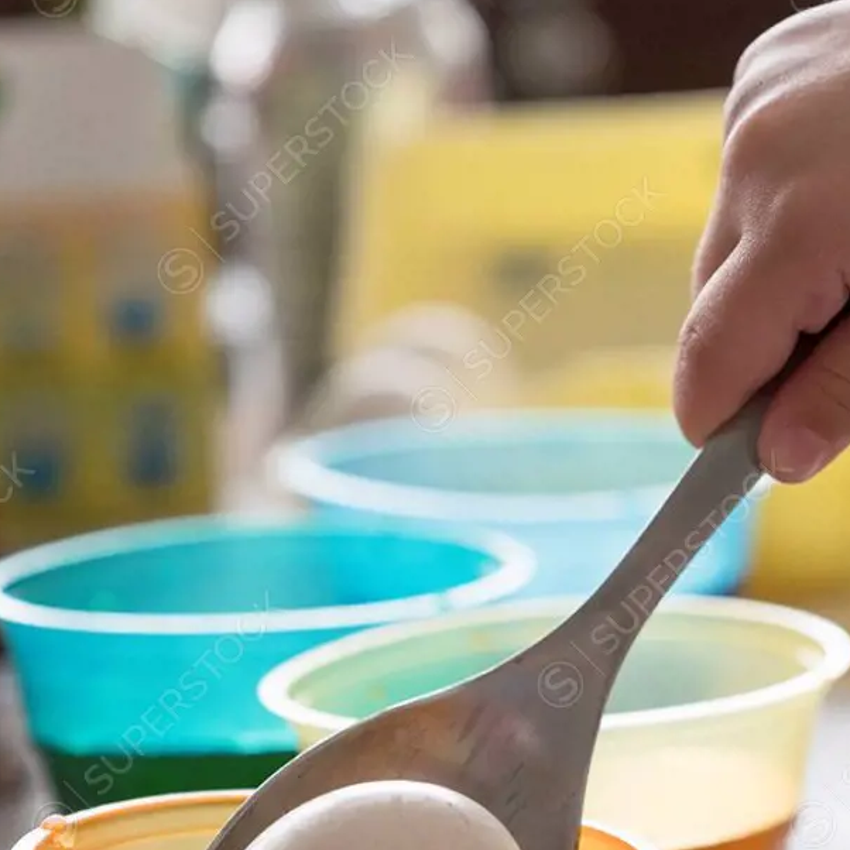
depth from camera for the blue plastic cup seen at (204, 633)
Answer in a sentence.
Looking through the camera, the blue plastic cup seen at (204, 633) is about 56.6 cm away.

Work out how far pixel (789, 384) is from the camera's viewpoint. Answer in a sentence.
Relative to the camera, pixel (789, 384) sits at a depth of 48.8 cm.

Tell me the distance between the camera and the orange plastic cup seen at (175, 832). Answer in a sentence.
From the look of it, the orange plastic cup seen at (175, 832) is 49.8 cm from the camera.

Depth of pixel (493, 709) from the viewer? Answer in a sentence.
The estimated depth of pixel (493, 709) from the camera is 49.3 cm.

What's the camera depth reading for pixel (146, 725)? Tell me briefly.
From the lens, pixel (146, 725) is about 57.7 cm away.

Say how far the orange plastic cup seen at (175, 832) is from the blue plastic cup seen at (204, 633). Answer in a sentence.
Measured in 3D, the distance from the orange plastic cup seen at (175, 832) to the blue plastic cup seen at (204, 633) is 7.4 cm.

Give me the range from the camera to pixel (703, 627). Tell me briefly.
Pixel (703, 627) sits 59.6 cm from the camera.

